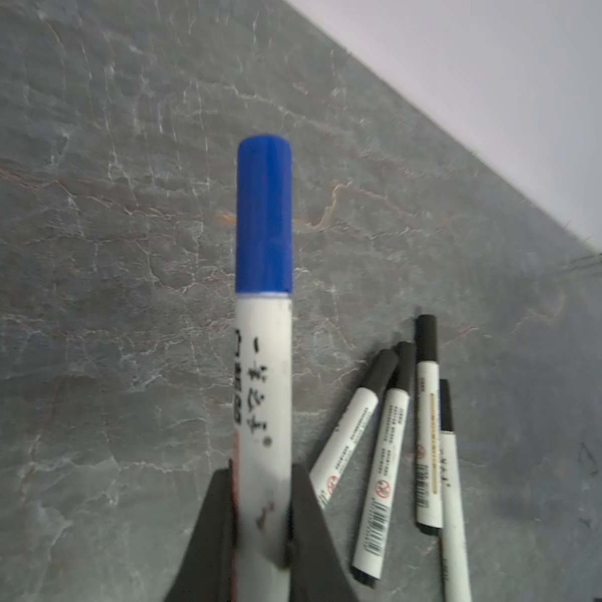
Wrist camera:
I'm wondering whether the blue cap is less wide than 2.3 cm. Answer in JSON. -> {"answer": true}
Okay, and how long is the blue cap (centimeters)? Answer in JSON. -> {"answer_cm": 3.1}
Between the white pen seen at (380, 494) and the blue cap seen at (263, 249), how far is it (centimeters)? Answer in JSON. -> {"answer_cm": 18.8}
